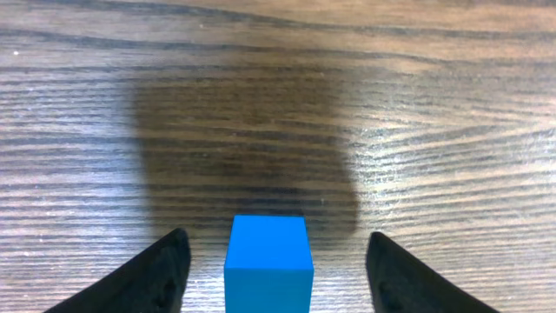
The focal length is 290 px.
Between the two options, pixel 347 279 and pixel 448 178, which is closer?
pixel 347 279

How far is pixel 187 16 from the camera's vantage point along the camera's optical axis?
79 mm

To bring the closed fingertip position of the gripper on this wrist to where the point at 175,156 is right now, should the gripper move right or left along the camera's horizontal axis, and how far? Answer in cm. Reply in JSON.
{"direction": "left", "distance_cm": 3.4}

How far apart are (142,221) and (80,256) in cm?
3.1

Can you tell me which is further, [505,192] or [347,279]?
[505,192]

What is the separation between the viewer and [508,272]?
116mm

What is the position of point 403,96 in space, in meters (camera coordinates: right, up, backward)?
(0.040, 0.020, -0.089)

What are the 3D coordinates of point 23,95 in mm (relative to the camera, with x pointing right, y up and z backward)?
(-77, 19, -85)

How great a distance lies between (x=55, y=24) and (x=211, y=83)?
45 mm

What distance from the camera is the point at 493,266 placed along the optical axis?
0.12m

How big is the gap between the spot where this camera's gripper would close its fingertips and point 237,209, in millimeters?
19

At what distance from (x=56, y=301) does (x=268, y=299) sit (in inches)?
3.71

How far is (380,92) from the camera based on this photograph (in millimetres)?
89

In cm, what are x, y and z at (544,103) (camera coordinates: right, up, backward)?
(8.7, 1.8, -9.1)

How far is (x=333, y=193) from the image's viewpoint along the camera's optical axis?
3.95 inches

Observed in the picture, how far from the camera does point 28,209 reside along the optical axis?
0.10 metres

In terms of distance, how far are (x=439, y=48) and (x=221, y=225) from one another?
0.09 m

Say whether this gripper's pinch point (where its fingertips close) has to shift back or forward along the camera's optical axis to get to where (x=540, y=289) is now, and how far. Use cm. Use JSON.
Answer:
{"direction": "forward", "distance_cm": 2.1}

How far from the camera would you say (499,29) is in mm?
84

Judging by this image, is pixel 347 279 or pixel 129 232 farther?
pixel 129 232

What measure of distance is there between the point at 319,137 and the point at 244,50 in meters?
0.04

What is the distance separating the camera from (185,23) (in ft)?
0.26

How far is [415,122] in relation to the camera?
9.2 cm

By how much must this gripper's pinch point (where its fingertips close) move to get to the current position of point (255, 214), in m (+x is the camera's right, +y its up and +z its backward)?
(-0.008, 0.011, -0.003)

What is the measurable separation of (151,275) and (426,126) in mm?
93
